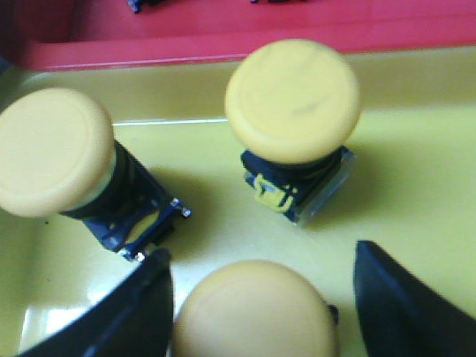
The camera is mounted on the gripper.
Measured side to side, is the yellow button near (292, 103) larger than 2 inches?
=> No.
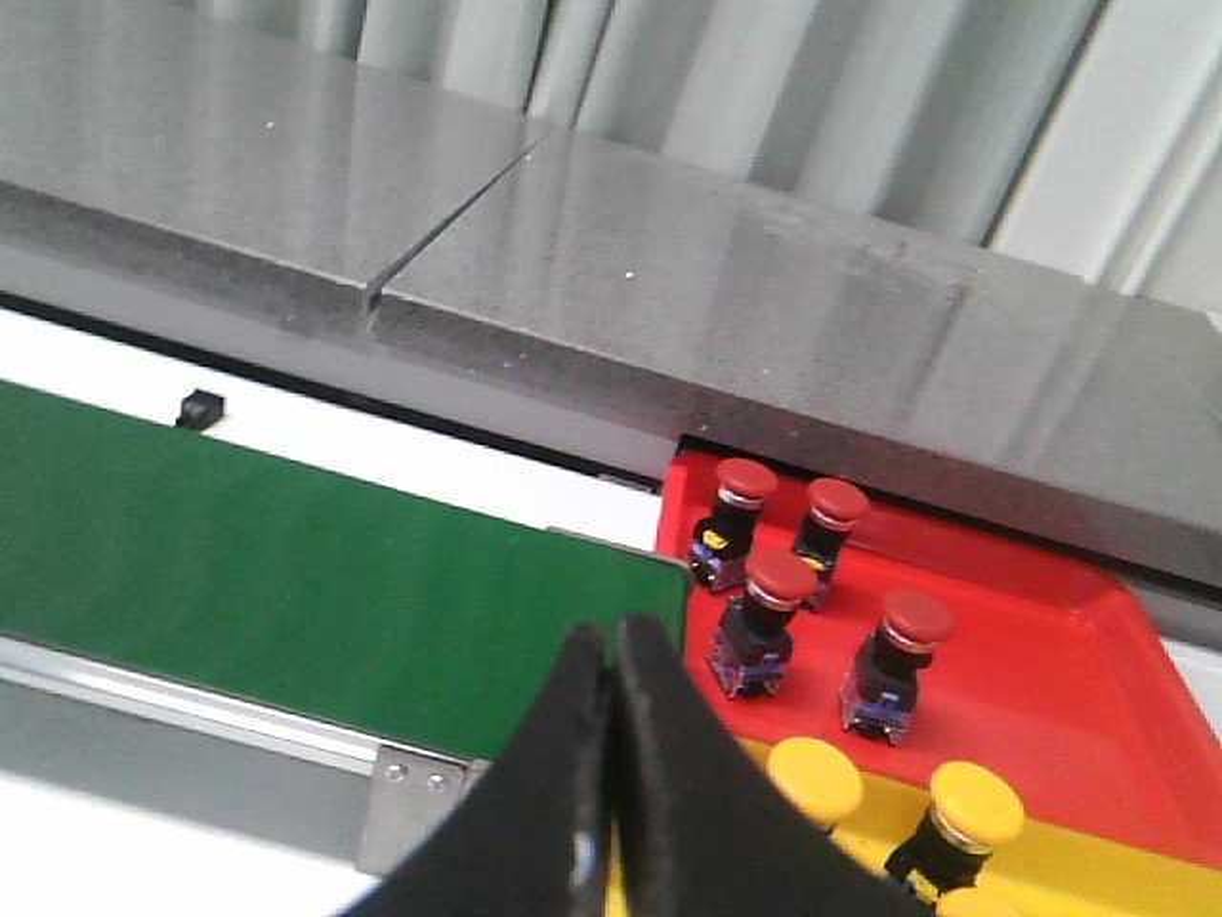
Measured side to side, is the red button near (778, 572) larger than 2 inches?
=> No.
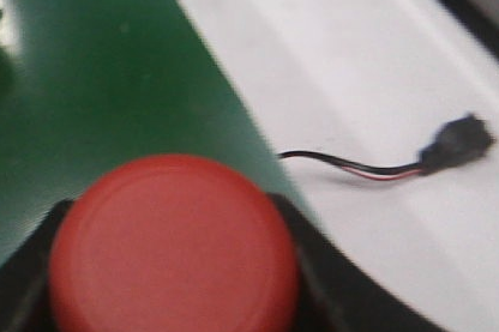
Measured side to side, is the small black plug larger than 0.42 inches?
=> Yes.
